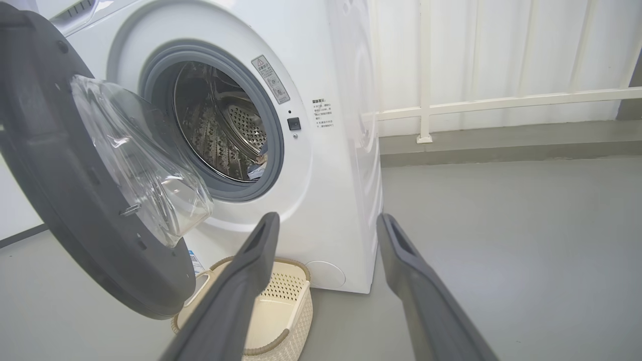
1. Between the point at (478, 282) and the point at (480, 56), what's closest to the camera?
the point at (478, 282)
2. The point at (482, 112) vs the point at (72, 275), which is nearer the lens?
the point at (72, 275)
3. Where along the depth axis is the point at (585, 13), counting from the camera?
86.3 centimeters
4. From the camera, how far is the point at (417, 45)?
110.6 centimeters
